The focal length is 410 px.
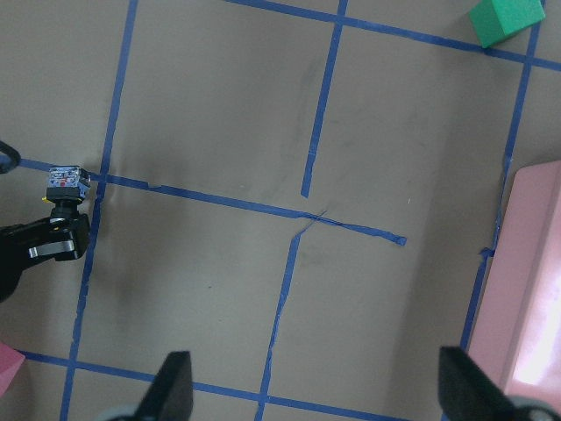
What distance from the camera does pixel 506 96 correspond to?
492 mm

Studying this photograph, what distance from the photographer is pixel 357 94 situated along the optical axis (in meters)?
0.488

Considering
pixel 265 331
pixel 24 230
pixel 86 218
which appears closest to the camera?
pixel 24 230

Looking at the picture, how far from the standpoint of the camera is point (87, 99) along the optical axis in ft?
1.589

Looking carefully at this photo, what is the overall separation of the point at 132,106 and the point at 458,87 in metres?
0.391

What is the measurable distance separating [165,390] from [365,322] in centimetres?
42.5

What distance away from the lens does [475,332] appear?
1.666ft

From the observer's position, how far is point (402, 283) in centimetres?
50.7

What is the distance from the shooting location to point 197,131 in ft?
1.604

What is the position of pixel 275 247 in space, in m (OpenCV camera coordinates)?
(-0.007, 0.044, 0.501)

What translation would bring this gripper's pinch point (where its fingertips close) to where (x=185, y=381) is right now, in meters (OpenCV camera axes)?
(-0.045, -0.001, -0.023)

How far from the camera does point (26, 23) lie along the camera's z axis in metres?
0.477

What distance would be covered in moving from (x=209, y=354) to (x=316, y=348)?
13.4 centimetres

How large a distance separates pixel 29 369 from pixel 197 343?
215mm

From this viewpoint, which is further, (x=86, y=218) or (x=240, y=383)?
(x=240, y=383)

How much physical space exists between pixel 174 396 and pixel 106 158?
424 mm

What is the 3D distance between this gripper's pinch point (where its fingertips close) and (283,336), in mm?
363

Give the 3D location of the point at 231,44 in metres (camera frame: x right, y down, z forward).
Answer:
(-0.059, -0.198, 0.482)

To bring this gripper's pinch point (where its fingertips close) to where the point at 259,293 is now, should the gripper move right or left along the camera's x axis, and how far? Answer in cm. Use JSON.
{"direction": "left", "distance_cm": 4.0}

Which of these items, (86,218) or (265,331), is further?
(265,331)

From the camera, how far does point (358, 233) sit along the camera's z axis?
0.502 m

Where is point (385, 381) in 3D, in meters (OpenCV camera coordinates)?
(0.132, 0.216, 0.516)

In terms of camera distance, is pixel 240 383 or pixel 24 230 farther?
pixel 240 383

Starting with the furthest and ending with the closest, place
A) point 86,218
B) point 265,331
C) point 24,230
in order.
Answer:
point 265,331
point 86,218
point 24,230

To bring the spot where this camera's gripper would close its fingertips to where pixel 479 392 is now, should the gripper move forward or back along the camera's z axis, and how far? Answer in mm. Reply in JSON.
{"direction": "back", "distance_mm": 45}

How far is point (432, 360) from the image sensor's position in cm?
51.6

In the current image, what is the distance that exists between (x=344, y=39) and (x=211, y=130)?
0.630 feet
